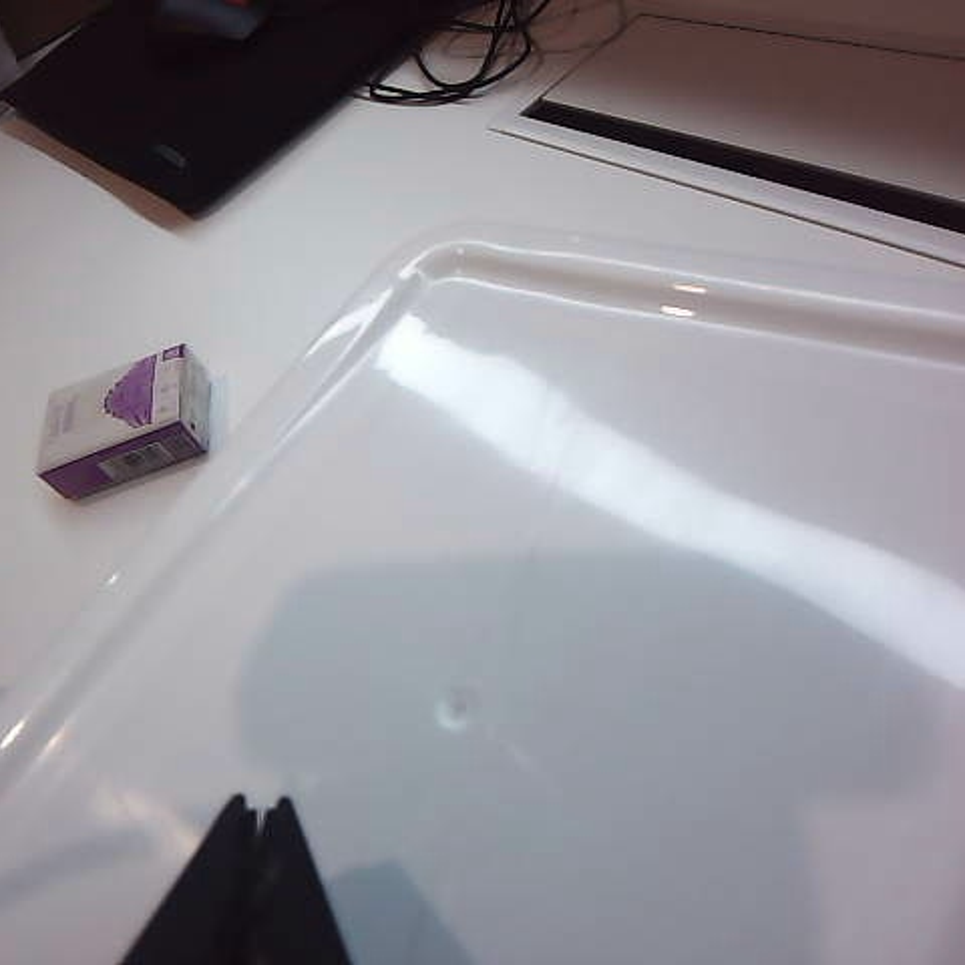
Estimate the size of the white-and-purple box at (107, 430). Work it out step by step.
Actual size ≈ 8.2 cm
Edges: (39, 456), (210, 392)
Apparent size = √((210 - 39)² + (456 - 392)²) = 183 px
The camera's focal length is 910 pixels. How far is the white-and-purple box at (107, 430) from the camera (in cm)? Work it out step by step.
Distance = focal length × actual size / apparent size = 910 × 8.2 / 183 = 40.8 cm
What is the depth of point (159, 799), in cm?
31.3
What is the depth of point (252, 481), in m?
0.39
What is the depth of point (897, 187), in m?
0.35
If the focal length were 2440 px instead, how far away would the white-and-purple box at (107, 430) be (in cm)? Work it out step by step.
Distance = focal length × actual size / apparent size = 2440 × 8.2 / 183 = 109.3 cm
